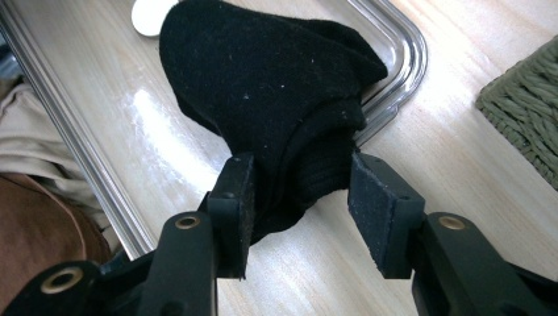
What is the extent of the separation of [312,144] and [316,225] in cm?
6.7

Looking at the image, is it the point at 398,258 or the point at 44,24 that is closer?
the point at 398,258

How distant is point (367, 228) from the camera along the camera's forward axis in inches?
3.31

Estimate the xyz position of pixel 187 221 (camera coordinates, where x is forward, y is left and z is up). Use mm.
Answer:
(70, 22, -16)

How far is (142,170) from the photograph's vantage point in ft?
0.590

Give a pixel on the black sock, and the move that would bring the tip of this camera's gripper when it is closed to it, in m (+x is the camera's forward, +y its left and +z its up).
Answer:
[263, 73], offset (-0.012, 0.014, 0.036)

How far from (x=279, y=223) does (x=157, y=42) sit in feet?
0.488

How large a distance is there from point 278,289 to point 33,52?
0.246 metres

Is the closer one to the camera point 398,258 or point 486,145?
point 398,258

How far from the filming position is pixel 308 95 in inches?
3.75

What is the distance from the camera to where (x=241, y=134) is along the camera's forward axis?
0.346 ft

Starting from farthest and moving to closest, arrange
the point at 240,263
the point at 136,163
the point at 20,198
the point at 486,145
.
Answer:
the point at 20,198 → the point at 136,163 → the point at 486,145 → the point at 240,263

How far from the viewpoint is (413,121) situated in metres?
0.147

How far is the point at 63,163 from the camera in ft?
0.717

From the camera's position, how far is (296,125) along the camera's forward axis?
0.095 m

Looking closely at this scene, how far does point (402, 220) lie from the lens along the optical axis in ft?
0.231

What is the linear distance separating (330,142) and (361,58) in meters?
0.049

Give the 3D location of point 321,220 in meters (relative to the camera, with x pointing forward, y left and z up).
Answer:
(0.151, -0.023, -0.033)
